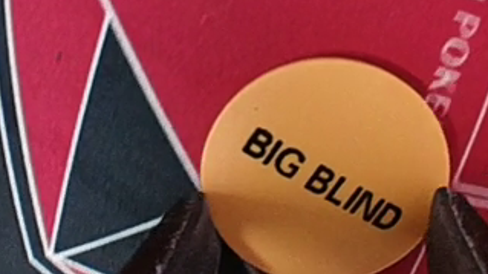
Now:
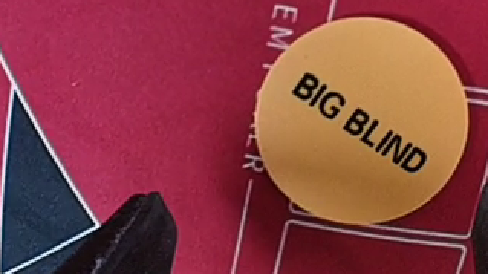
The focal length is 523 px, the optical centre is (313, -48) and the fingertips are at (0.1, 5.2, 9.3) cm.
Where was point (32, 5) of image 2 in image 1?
out of view
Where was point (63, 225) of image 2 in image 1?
[158, 200]
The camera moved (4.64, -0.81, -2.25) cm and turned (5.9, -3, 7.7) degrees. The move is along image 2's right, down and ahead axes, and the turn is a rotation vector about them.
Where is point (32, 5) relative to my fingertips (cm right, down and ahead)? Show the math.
Match in image 1: out of view, so can't triangulate
Depth by eye ≈ 12.1 cm
Right of the camera ≈ -7.2 cm
Down from the camera ≈ 1.4 cm
Offset = (right, down, depth) - fingertips = (-7.2, 1.4, 12.1) - (0.1, 5.2, 9.3) = (-7.3, -3.8, 2.8) cm
Between the fingers? no
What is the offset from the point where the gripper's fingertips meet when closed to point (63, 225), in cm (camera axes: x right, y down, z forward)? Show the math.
Match in image 1: (158, 200)
Lens distortion: too large to triangulate
Depth by eye ≈ 11.3 cm
Right of the camera ≈ -6.5 cm
Down from the camera ≈ 7.1 cm
Offset = (right, down, depth) - fingertips = (-6.5, 7.1, 11.3) - (0.1, 5.2, 9.3) = (-6.6, 1.9, 2.0) cm
Between the fingers? no
